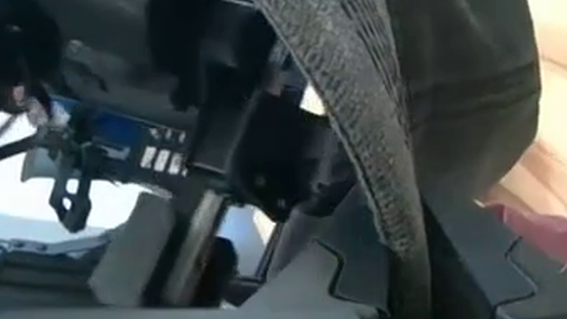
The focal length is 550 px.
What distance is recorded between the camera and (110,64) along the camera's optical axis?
189mm

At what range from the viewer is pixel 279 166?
18.9cm

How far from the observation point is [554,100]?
14.58 inches

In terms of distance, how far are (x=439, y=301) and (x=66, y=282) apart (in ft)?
1.808

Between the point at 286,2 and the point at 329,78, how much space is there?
1.3cm

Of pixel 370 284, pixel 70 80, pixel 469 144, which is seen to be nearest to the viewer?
pixel 370 284

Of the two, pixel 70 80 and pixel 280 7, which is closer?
pixel 280 7

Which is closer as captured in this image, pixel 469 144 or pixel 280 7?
pixel 280 7

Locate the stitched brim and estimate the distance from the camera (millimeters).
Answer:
(385, 183), 78 millimeters

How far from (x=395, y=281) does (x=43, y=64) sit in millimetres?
178

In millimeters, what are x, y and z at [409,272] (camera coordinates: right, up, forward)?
(18, -16, 77)

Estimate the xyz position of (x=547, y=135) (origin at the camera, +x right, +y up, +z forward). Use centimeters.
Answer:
(18.8, 1.6, 37.0)

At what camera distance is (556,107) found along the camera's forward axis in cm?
36.7

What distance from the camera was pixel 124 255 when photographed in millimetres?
184

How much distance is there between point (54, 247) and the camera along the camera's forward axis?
575 millimetres

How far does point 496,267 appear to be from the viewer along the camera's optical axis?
0.214 feet

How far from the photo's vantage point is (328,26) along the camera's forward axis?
0.254 ft
